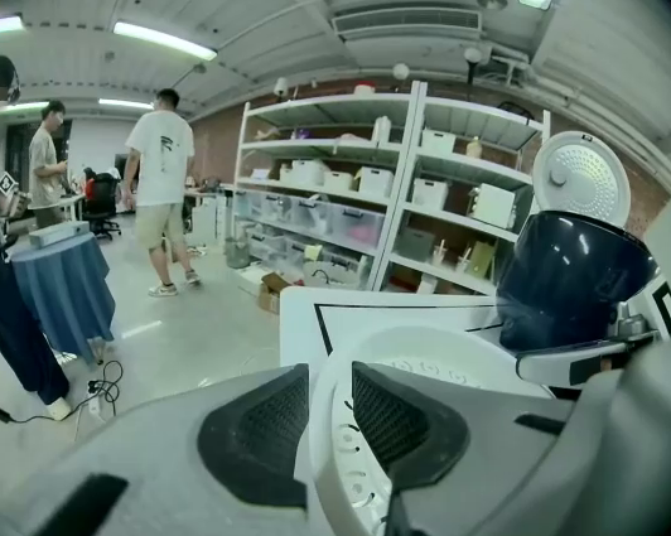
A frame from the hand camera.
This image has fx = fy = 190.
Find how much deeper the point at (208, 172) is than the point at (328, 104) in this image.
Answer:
around 179 cm
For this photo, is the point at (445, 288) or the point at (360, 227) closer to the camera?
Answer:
the point at (360, 227)
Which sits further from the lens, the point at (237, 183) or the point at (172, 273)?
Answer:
the point at (237, 183)
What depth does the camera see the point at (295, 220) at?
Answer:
around 175 cm
